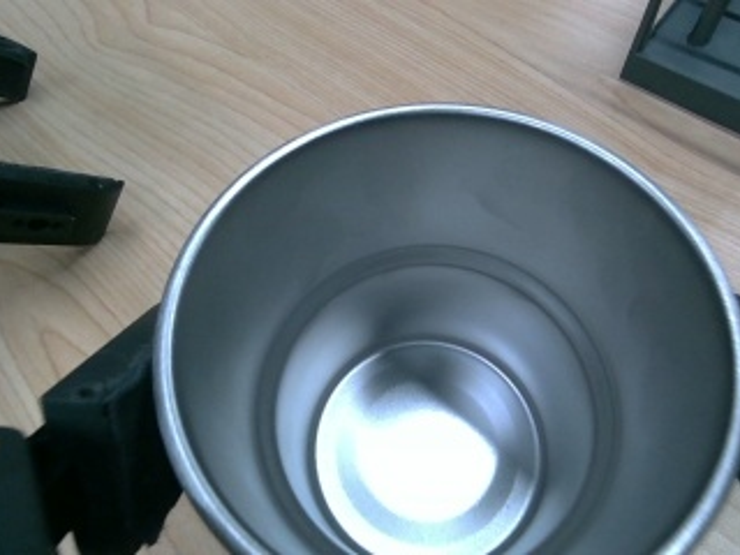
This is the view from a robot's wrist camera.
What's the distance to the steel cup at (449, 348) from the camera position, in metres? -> About 0.112m from the camera.
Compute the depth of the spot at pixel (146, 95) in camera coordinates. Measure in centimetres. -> Close to 22.6cm.
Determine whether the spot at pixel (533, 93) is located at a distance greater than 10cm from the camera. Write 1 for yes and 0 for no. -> 1
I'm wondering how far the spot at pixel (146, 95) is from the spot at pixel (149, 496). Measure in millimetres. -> 203mm
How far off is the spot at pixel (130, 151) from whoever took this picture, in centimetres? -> The depth is 20.8cm.
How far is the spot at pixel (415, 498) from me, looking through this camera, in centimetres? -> The depth is 10.1cm.
